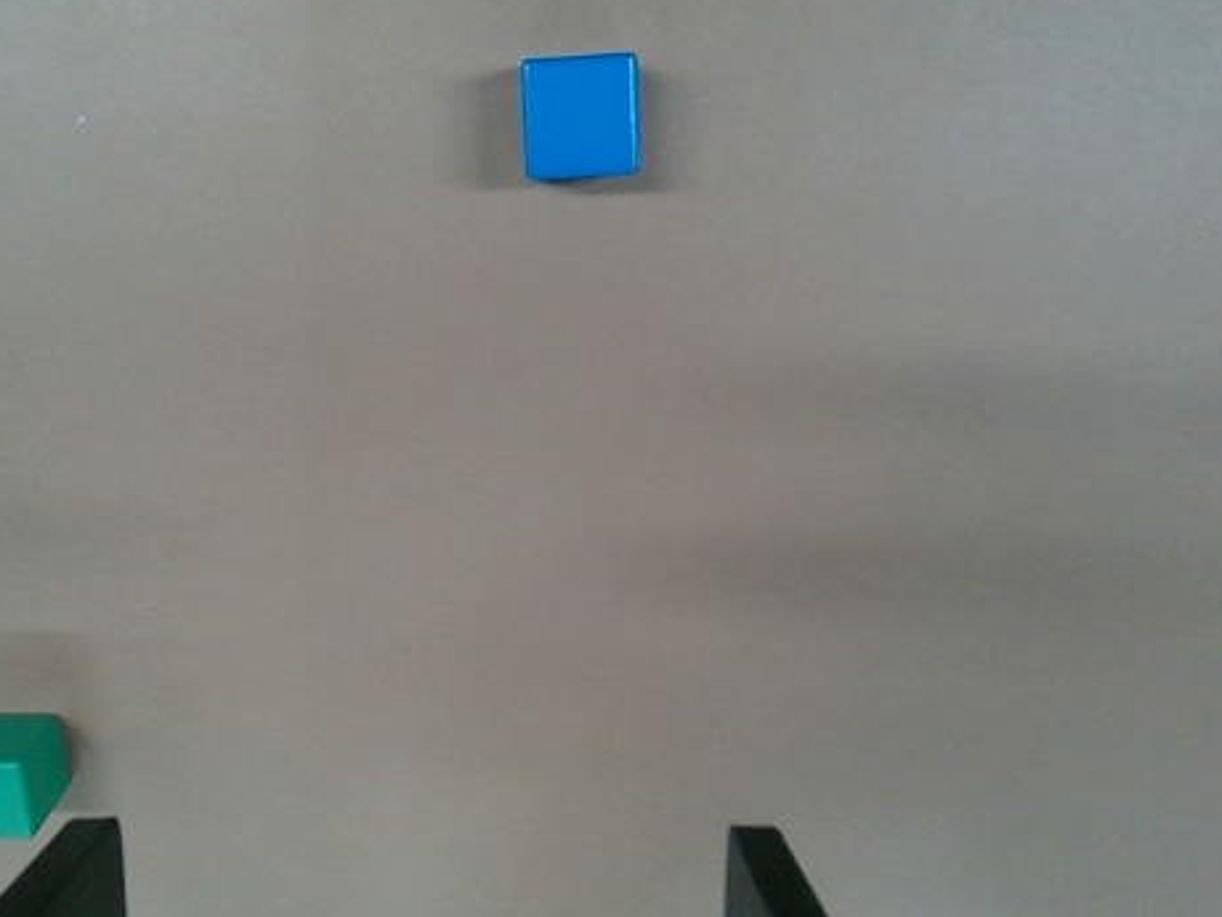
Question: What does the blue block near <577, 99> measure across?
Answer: 1.9in

